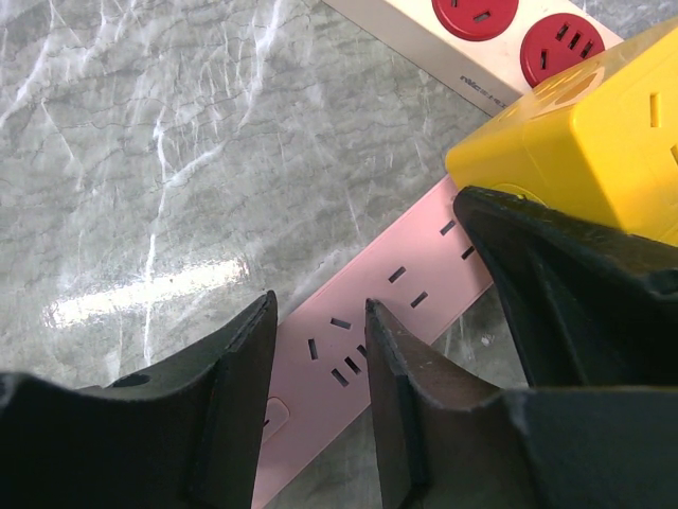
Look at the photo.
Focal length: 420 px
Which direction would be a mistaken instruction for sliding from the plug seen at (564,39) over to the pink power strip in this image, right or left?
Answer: Right
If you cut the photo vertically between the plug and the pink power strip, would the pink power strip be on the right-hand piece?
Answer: No
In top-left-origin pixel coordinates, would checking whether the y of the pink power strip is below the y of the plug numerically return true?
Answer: No
